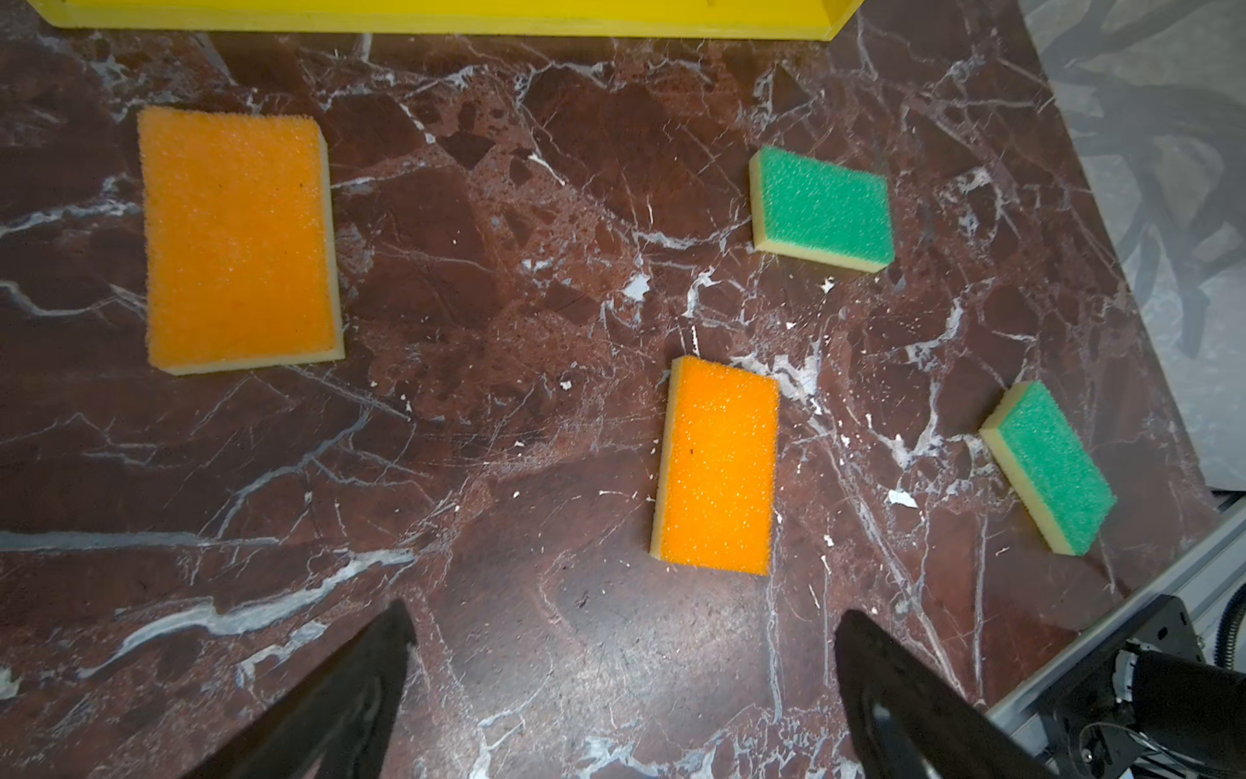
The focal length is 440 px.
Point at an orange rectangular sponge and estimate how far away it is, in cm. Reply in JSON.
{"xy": [244, 306], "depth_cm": 20.0}
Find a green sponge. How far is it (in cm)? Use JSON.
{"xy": [1062, 488], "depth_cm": 34.9}
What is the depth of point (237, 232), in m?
0.20
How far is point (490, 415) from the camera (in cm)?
24.4
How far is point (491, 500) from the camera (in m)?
0.24
